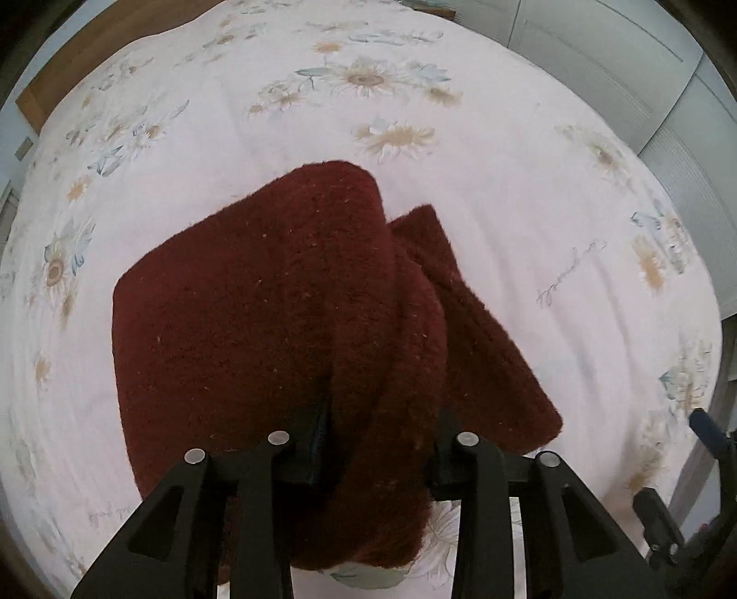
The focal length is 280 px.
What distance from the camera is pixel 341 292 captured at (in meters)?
0.120

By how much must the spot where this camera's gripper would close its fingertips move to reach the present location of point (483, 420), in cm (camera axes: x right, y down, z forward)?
(6.7, 3.0, 1.7)

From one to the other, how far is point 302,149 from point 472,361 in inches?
9.91

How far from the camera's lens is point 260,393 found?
0.121 metres

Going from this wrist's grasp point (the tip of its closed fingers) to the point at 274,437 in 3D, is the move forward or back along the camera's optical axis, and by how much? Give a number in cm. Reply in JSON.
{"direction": "back", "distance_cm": 5.4}

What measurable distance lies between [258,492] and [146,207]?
0.341m

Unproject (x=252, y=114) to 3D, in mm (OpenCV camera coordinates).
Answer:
(-153, -255, 280)

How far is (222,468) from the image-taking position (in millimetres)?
66

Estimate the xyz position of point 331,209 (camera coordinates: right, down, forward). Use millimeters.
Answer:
(-19, -49, 131)

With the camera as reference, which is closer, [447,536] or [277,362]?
[277,362]

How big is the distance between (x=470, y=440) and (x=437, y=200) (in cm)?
20.4

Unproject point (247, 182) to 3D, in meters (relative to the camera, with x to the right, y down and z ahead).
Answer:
(-0.121, -0.126, 0.239)

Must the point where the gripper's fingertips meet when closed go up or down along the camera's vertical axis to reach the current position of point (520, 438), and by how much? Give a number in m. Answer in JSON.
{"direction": "down", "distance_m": 0.042}

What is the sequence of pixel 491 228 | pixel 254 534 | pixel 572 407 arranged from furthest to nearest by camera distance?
pixel 491 228 > pixel 572 407 > pixel 254 534

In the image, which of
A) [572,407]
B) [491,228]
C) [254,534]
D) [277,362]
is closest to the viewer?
[254,534]

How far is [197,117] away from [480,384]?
48.4 centimetres

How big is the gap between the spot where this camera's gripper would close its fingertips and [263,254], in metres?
0.085

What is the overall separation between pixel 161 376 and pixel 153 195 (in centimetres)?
25.3

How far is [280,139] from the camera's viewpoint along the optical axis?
258mm

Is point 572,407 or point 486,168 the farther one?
point 486,168

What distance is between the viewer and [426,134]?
0.255 meters

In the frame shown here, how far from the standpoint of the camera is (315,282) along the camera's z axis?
12.6 cm

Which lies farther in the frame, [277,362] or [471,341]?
[471,341]

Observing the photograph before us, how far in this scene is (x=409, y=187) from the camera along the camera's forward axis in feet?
0.759

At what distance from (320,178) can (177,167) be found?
261 millimetres

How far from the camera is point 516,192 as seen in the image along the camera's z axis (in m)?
0.233

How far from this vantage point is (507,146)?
0.254 meters
